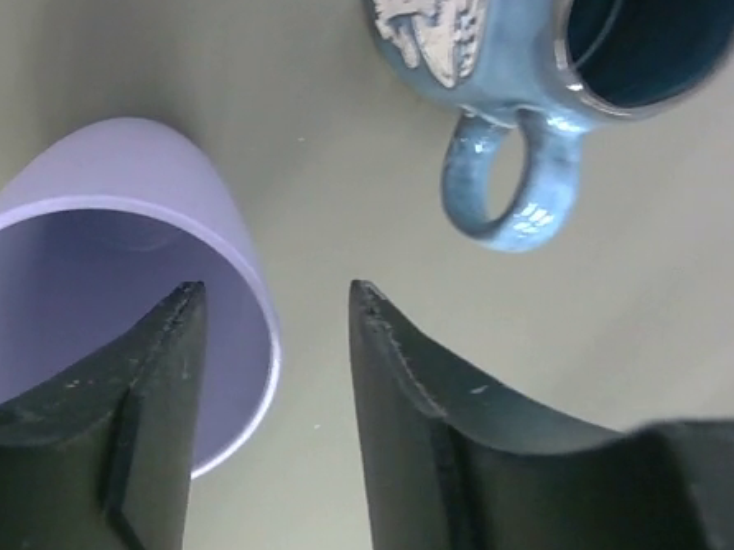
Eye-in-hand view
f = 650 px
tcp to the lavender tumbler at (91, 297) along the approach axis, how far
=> 3.1 centimetres
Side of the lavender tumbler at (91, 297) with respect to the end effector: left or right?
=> left
